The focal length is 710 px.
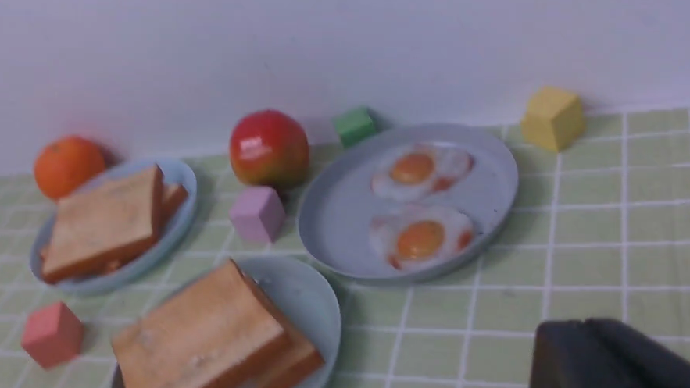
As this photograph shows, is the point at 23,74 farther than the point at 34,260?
Yes

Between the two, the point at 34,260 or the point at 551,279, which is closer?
the point at 551,279

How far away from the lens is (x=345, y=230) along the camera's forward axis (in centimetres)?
61.0

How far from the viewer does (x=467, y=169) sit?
2.011 feet

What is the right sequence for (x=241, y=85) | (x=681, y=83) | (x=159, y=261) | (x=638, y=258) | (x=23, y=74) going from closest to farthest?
(x=638, y=258), (x=681, y=83), (x=159, y=261), (x=241, y=85), (x=23, y=74)

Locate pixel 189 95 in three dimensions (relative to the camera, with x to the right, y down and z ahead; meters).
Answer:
(-0.166, -0.105, 0.748)

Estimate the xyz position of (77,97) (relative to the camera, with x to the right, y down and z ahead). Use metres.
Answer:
(-0.306, -0.111, 0.798)

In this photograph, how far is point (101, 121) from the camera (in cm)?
81.4

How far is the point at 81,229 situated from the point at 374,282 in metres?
0.325

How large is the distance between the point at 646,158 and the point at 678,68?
0.083 metres

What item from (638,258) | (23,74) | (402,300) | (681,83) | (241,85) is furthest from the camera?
(23,74)

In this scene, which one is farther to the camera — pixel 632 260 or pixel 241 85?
pixel 241 85

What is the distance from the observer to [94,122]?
819 mm

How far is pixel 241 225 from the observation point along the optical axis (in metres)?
0.632

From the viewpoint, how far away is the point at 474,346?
48.0cm

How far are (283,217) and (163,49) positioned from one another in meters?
0.221

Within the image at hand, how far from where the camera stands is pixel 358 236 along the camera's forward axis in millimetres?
599

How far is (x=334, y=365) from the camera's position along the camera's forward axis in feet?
1.585

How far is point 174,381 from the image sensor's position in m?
0.479

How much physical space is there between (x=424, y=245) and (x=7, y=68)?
0.543m

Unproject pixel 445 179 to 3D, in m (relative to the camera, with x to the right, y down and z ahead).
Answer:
(0.085, -0.013, 0.611)

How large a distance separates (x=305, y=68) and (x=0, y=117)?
429 millimetres

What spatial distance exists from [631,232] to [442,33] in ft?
0.751
